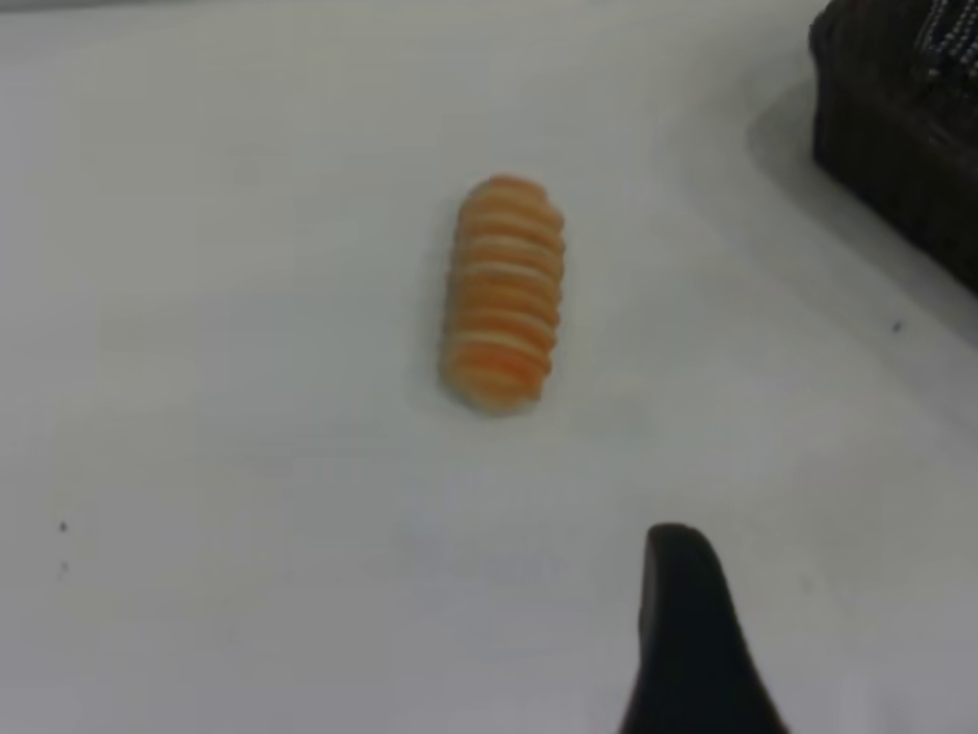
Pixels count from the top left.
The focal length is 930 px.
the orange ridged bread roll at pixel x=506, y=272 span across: 6 centimeters.
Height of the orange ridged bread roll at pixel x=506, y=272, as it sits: 4 centimeters.
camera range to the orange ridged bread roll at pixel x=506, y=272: 51 centimeters.
